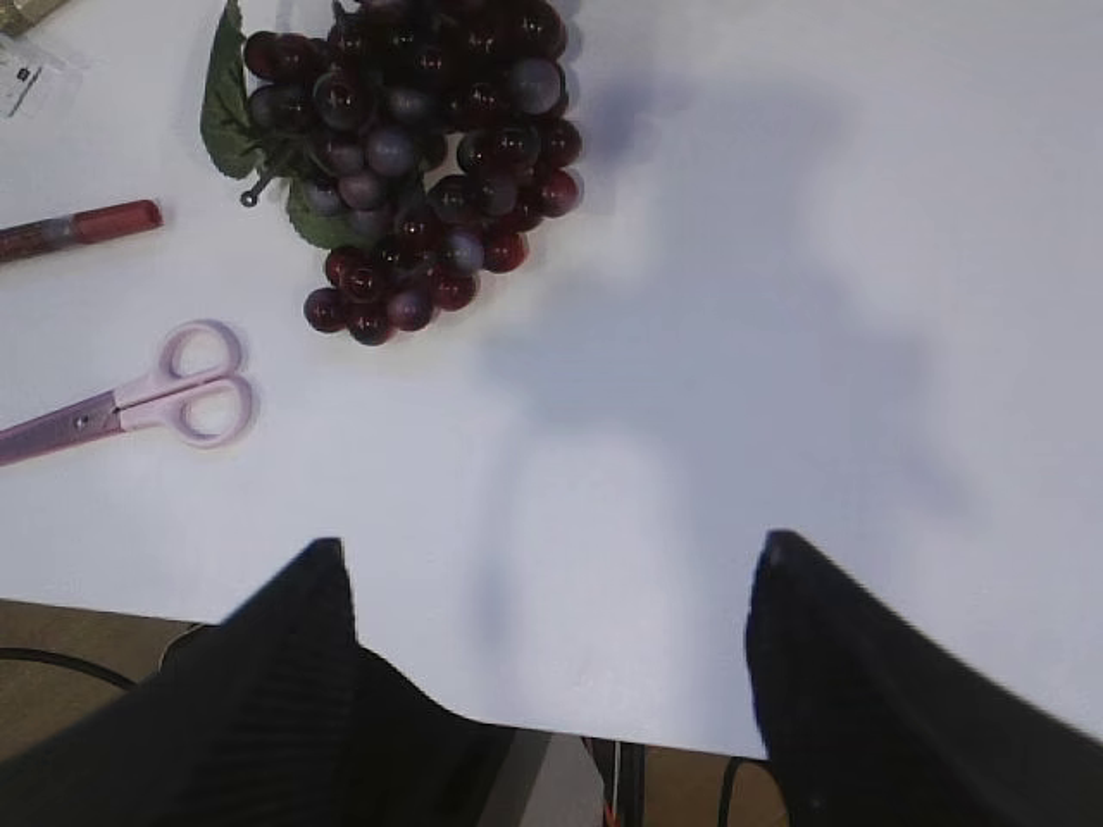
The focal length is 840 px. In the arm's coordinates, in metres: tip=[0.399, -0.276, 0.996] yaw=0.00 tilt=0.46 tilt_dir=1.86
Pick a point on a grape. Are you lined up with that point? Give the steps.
Grape: pixel (405, 155)
Where the gripper would land: (611, 452)
Offset right in the image ≈ -0.073 m
Offset up in the image ≈ 0.110 m
Image right, in the arm's axes = (cos(yaw), sin(yaw)) = (cos(0.00), sin(0.00)) = (1.000, 0.000)
Image up, in the arm's axes = (-sin(yaw), cos(yaw)) = (0.000, 1.000)
Move = offset right * image right + offset up * image up = -0.073 * (1.000, 0.000) + 0.110 * (0.000, 1.000) = (-0.073, 0.110) m
Goal = tip + move = (0.399, -0.276) + (-0.073, 0.110) = (0.326, -0.166) m
Distance to move = sqrt((-0.073)^2 + 0.110^2) = 0.132 m
Lined up (within 0.02 m)? 0.132 >= 0.02, so no
